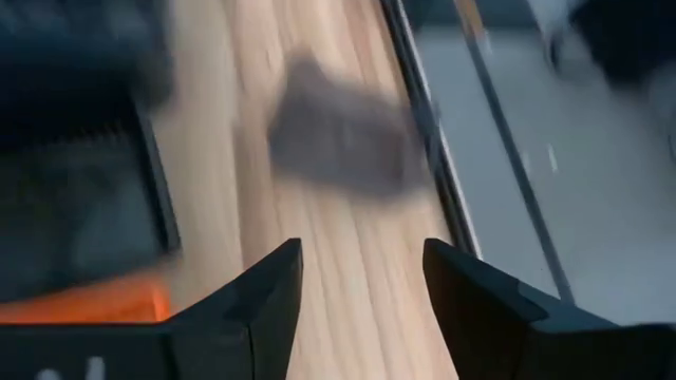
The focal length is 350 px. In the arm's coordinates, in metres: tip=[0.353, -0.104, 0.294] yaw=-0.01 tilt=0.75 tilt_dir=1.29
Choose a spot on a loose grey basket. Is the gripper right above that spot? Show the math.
Loose grey basket: at (338, 138)
Going straight down, the gripper lands at: (279, 300)
Error right in the picture ≈ 0.068 m
Error up in the picture ≈ 0.213 m
Picture right, in the arm's axes = (cos(yaw), sin(yaw)) = (cos(-0.01), sin(-0.01)) = (1.000, -0.010)
Picture up, in the arm's axes = (-sin(yaw), cos(yaw)) = (0.010, 1.000)
Move = error right × picture right + error up × picture up = 0.068 × (1.000, -0.010) + 0.213 × (0.010, 1.000) = (0.070, 0.212) m
Target = tip + move = (0.353, -0.104) + (0.070, 0.212) = (0.423, 0.108) m
Length of the move = √(0.070² + 0.212²) = 0.223 m
Lined up (within 0.02 m)? 0.223 ≥ 0.02, so no
